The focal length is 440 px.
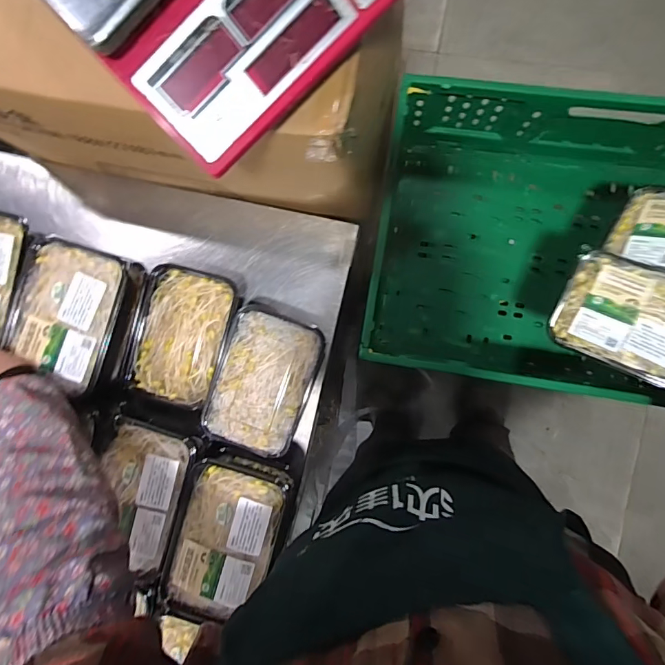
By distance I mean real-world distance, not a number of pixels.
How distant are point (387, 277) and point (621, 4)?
129.4 centimetres

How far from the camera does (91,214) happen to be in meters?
0.664

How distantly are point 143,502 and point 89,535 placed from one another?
15.5cm

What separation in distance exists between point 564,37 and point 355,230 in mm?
1322

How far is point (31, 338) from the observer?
524 mm

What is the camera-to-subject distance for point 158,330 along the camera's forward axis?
581mm

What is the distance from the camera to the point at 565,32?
1.395 m

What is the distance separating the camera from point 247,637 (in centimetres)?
29.9

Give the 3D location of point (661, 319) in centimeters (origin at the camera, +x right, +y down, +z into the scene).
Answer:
(36.5, -1.5, 48.7)

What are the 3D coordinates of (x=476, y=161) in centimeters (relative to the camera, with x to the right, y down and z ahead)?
(25.9, -30.7, 78.8)

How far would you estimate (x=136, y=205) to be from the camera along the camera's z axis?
658 millimetres

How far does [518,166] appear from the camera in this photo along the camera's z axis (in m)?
0.776

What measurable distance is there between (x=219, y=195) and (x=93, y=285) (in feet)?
0.700

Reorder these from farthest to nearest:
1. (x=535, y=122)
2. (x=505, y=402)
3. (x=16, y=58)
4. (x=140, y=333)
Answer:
(x=505, y=402) → (x=535, y=122) → (x=140, y=333) → (x=16, y=58)

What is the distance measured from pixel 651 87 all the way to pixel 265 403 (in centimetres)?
157.6

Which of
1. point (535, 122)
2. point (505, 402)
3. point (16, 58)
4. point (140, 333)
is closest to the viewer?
point (16, 58)

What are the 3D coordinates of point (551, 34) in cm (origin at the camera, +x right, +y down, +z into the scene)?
(70.3, -95.6, 140.8)

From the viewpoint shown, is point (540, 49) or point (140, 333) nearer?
point (140, 333)

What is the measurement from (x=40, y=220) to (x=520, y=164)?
79.3 centimetres

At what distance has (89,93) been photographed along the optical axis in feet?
1.453

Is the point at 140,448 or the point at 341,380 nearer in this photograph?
the point at 140,448

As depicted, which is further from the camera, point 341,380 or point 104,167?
point 341,380

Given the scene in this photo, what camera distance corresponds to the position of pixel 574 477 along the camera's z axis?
1353 mm
